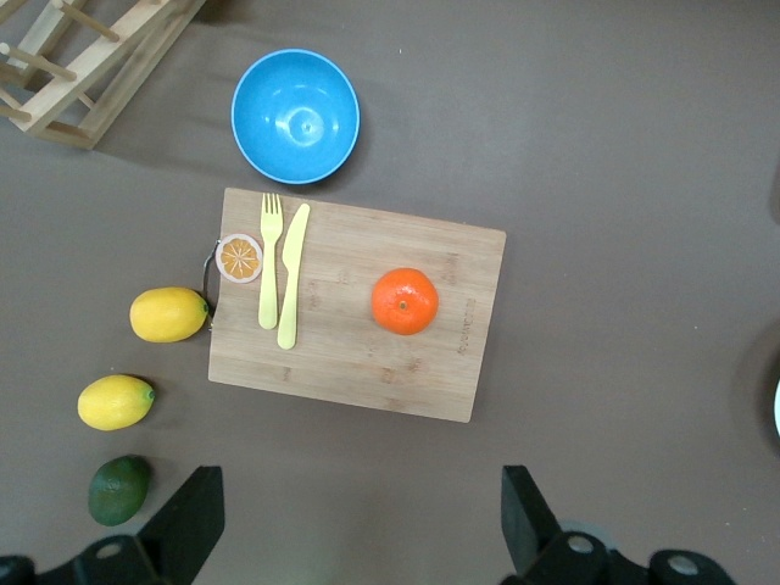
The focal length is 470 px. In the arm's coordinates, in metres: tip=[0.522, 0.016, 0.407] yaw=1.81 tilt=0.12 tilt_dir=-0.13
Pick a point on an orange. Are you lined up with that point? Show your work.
Orange: at (405, 299)
Going straight down, the gripper lands at: (398, 291)
Offset right in the image ≈ 0.007 m
Offset up in the image ≈ -0.008 m
Image right, in the arm's axes = (cos(yaw), sin(yaw)) = (cos(1.81), sin(1.81)) = (-0.237, 0.972)
Image up, in the arm's axes = (-sin(yaw), cos(yaw)) = (-0.972, -0.237)
Move = offset right × image right + offset up × image up = 0.007 × (-0.237, 0.972) + (-0.008) × (-0.972, -0.237) = (0.006, 0.009) m
Target = tip + move = (0.522, 0.016) + (0.006, 0.009) = (0.528, 0.025) m
Distance to move = √(0.006² + 0.009²) = 0.011 m
Lined up (within 0.02 m)? 0.011 < 0.02, so yes
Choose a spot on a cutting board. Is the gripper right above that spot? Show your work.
Cutting board: at (345, 360)
Going straight down, the gripper lands at: (398, 291)
Offset right in the image ≈ -0.067 m
Offset up in the image ≈ -0.094 m
Image right, in the arm's axes = (cos(yaw), sin(yaw)) = (cos(1.81), sin(1.81)) = (-0.237, 0.972)
Image up, in the arm's axes = (-sin(yaw), cos(yaw)) = (-0.972, -0.237)
Move = offset right × image right + offset up × image up = -0.067 × (-0.237, 0.972) + (-0.094) × (-0.972, -0.237) = (0.107, -0.043) m
Target = tip + move = (0.522, 0.016) + (0.107, -0.043) = (0.629, -0.027) m
Distance to move = √(0.107² + (-0.043)²) = 0.115 m
Lined up (within 0.02 m)? 0.115 ≥ 0.02, so no
